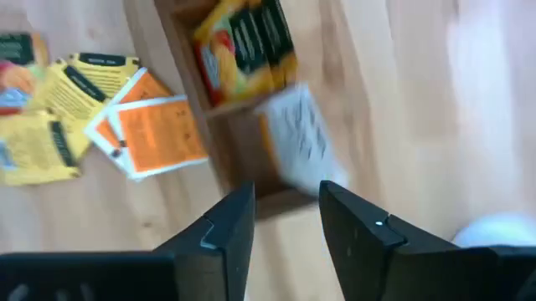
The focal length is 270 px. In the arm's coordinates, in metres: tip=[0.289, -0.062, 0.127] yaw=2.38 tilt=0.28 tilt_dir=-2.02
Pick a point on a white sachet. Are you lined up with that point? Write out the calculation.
White sachet: pixel (299, 137)
Going straight down, the gripper lands at: (291, 166)
Offset right in the image ≈ 0.005 m
Offset up in the image ≈ 0.020 m
Image right, in the arm's axes = (cos(yaw), sin(yaw)) = (cos(2.38), sin(2.38)) = (-0.724, 0.690)
Image up, in the arm's axes = (-sin(yaw), cos(yaw)) = (-0.690, -0.724)
Move = offset right × image right + offset up × image up = 0.005 × (-0.724, 0.690) + 0.020 × (-0.690, -0.724) = (-0.017, -0.011) m
Target = tip + move = (0.289, -0.062) + (-0.017, -0.011) = (0.272, -0.073) m
Distance to move = √((-0.017)² + (-0.011)²) = 0.02025 m
Lined up (within 0.02 m)? 0.02025 ≥ 0.02, so no
